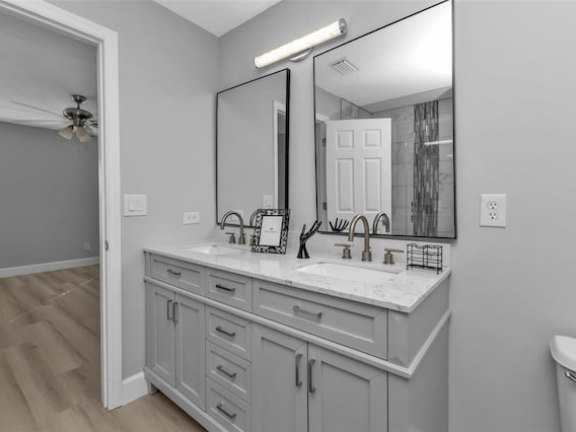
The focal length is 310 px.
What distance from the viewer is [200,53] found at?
2.16 m

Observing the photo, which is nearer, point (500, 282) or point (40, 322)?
point (500, 282)

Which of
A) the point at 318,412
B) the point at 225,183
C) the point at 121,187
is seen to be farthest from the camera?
the point at 225,183

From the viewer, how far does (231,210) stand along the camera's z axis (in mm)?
2160

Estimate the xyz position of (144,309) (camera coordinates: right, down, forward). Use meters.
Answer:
(-0.88, 0.57, 1.86)

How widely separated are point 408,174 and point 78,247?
231 inches

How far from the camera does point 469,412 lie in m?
1.30

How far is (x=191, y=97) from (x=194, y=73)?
177mm

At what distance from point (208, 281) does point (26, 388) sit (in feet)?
4.91

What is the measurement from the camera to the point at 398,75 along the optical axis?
4.71ft

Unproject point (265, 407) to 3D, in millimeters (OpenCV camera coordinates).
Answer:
(-90, 754, 1207)

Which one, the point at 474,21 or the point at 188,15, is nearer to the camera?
the point at 474,21

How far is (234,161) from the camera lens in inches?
84.0

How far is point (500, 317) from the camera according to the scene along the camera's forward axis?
1.23 m

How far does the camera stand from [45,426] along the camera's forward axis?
156cm

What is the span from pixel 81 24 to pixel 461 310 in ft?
7.50

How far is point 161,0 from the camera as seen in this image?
1.88m

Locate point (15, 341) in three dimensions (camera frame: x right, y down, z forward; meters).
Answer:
(-2.26, 1.04, 2.52)

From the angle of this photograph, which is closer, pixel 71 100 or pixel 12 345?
pixel 12 345

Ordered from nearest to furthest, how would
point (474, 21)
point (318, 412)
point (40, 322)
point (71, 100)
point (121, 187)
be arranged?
point (318, 412)
point (474, 21)
point (121, 187)
point (40, 322)
point (71, 100)

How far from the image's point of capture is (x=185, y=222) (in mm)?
2072

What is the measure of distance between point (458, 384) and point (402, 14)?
1.68m

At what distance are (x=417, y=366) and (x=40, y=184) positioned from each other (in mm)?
6025
